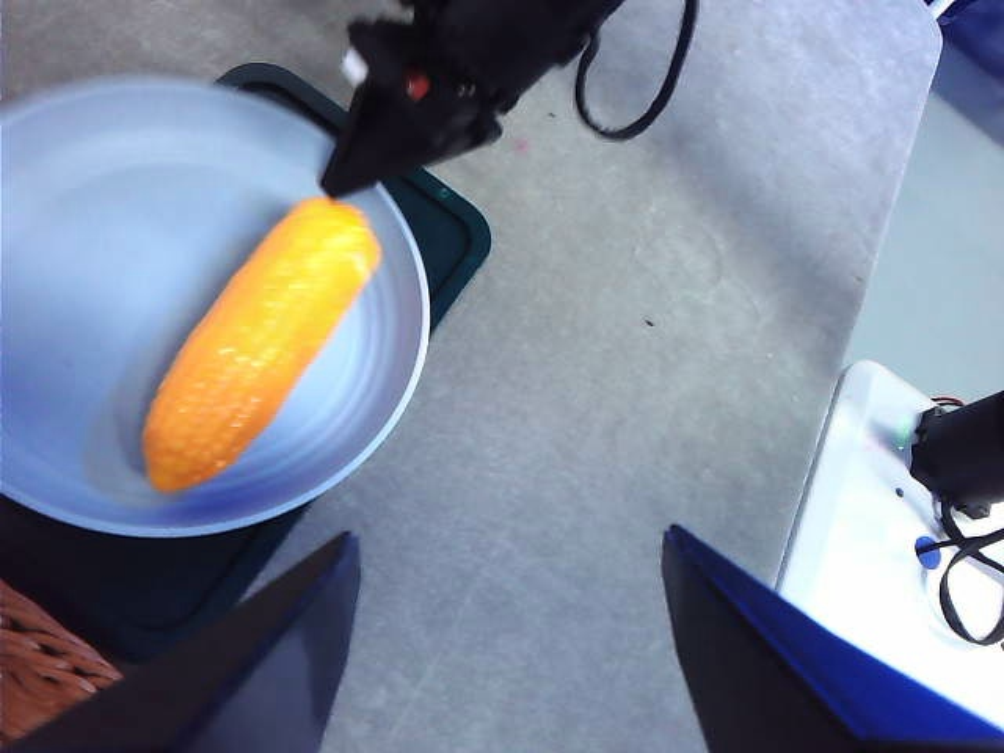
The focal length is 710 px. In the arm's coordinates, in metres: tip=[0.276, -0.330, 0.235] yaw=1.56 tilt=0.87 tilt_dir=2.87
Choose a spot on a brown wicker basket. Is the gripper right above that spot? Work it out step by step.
Brown wicker basket: pixel (40, 676)
Spot straight below the gripper: (370, 664)
Offset right in the image ~ -0.106 m
Offset up in the image ~ -0.012 m
Image right, in the arm's axes = (cos(yaw), sin(yaw)) = (cos(1.56), sin(1.56)) = (0.011, 1.000)
Image up, in the arm's axes = (-sin(yaw), cos(yaw)) = (-1.000, 0.011)
Move = offset right * image right + offset up * image up = -0.106 * (0.011, 1.000) + (-0.012) * (-1.000, 0.011) = (0.011, -0.106) m
Target = tip + move = (0.276, -0.330) + (0.011, -0.106) = (0.287, -0.436) m
Distance to move = sqrt(0.011**2 + (-0.106)**2) = 0.107 m
Lined up (within 0.02 m)? 0.107 >= 0.02, so no
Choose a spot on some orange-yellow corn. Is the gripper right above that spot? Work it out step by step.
Orange-yellow corn: pixel (259, 361)
Spot straight below the gripper: (370, 664)
Offset right in the image ~ -0.061 m
Offset up in the image ~ 0.106 m
Image right, in the arm's axes = (cos(yaw), sin(yaw)) = (cos(1.56), sin(1.56)) = (0.011, 1.000)
Image up, in the arm's axes = (-sin(yaw), cos(yaw)) = (-1.000, 0.011)
Move = offset right * image right + offset up * image up = -0.061 * (0.011, 1.000) + 0.106 * (-1.000, 0.011) = (-0.107, -0.060) m
Target = tip + move = (0.276, -0.330) + (-0.107, -0.060) = (0.169, -0.390) m
Distance to move = sqrt((-0.107)**2 + (-0.060)**2) = 0.123 m
Lined up (within 0.02 m)? 0.123 >= 0.02, so no
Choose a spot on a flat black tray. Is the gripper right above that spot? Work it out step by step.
Flat black tray: pixel (457, 236)
Spot straight below the gripper: (370, 664)
Offset right in the image ~ 0.026 m
Offset up in the image ~ 0.221 m
Image right, in the arm's axes = (cos(yaw), sin(yaw)) = (cos(1.56), sin(1.56)) = (0.011, 1.000)
Image up, in the arm's axes = (-sin(yaw), cos(yaw)) = (-1.000, 0.011)
Move = offset right * image right + offset up * image up = 0.026 * (0.011, 1.000) + 0.221 * (-1.000, 0.011) = (-0.221, 0.028) m
Target = tip + move = (0.276, -0.330) + (-0.221, 0.028) = (0.055, -0.302) m
Distance to move = sqrt((-0.221)**2 + 0.028**2) = 0.223 m
Lined up (within 0.02 m)? 0.223 >= 0.02, so no
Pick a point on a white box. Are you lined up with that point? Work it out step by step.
White box: pixel (894, 520)
Spot straight below the gripper: (370, 664)
Offset right in the image ~ 0.310 m
Offset up in the image ~ 0.092 m
Image right, in the arm's axes = (cos(yaw), sin(yaw)) = (cos(1.56), sin(1.56)) = (0.011, 1.000)
Image up, in the arm's axes = (-sin(yaw), cos(yaw)) = (-1.000, 0.011)
Move = offset right * image right + offset up * image up = 0.310 * (0.011, 1.000) + 0.092 * (-1.000, 0.011) = (-0.089, 0.311) m
Target = tip + move = (0.276, -0.330) + (-0.089, 0.311) = (0.187, -0.019) m
Distance to move = sqrt((-0.089)**2 + 0.311**2) = 0.323 m
Lined up (within 0.02 m)? 0.323 >= 0.02, so no
